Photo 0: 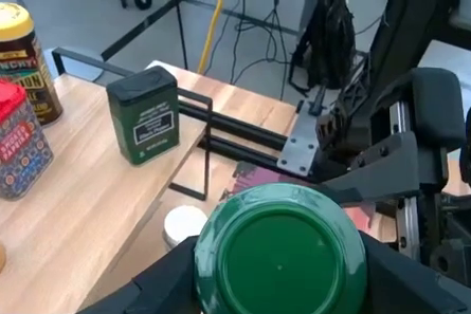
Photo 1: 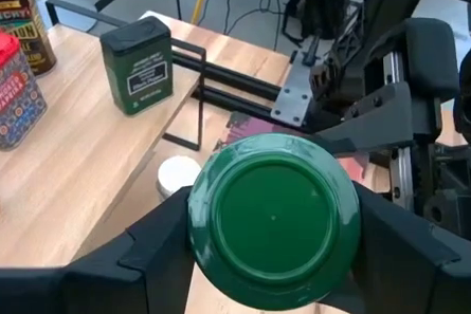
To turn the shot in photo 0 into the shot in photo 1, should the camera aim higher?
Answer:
no
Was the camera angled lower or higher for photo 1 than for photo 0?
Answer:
lower
